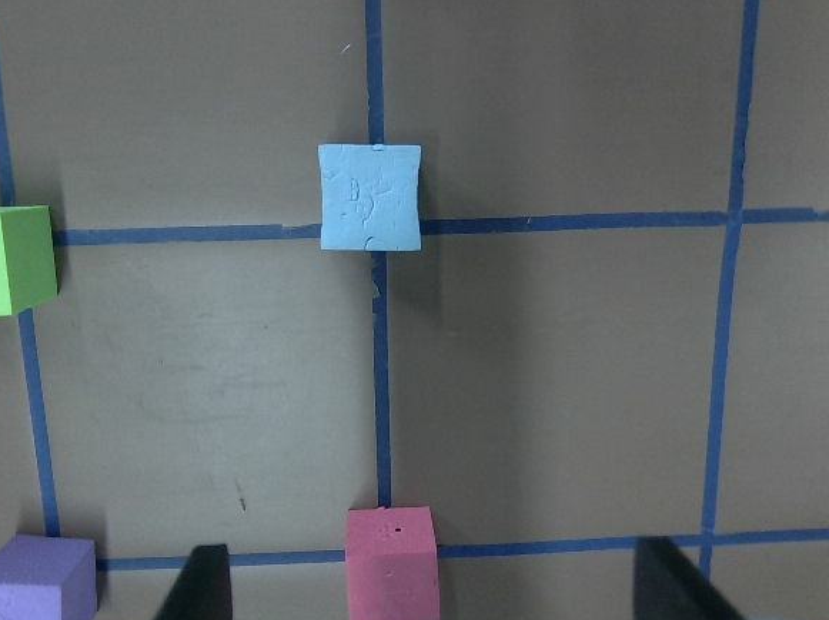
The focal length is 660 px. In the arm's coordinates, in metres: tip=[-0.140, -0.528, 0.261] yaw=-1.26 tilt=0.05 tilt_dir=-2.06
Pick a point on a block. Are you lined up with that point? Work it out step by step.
Block: pixel (367, 180)
Where the gripper would land: (383, 338)
Gap right in the picture ≈ -0.009 m
Gap up in the picture ≈ 0.103 m
Picture right, in the arm's axes = (cos(yaw), sin(yaw)) = (cos(-1.26), sin(-1.26)) = (0.306, -0.952)
Picture up, in the arm's axes = (-sin(yaw), cos(yaw)) = (0.952, 0.306)
Move = gap right × picture right + gap up × picture up = -0.009 × (0.306, -0.952) + 0.103 × (0.952, 0.306) = (0.095, 0.040) m
Target = tip + move = (-0.140, -0.528) + (0.095, 0.040) = (-0.045, -0.488) m
Distance to move = √(0.095² + 0.040²) = 0.103 m
Lined up (within 0.02 m)? 0.103 ≥ 0.02, so no
